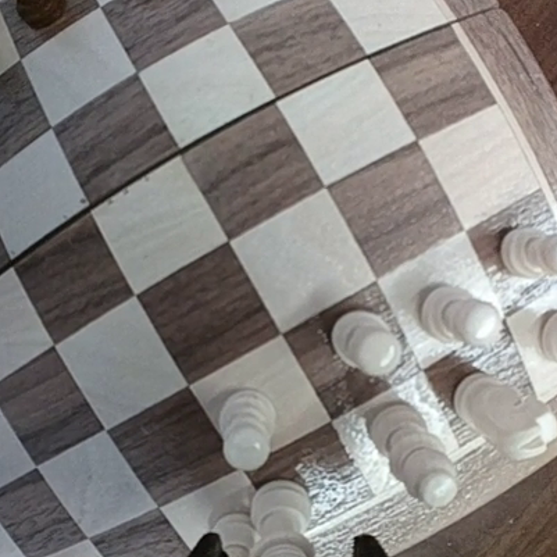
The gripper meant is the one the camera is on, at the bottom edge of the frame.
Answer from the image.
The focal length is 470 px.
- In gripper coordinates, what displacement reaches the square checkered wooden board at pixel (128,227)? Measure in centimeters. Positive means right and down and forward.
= (-4.6, -5.7, 6.1)
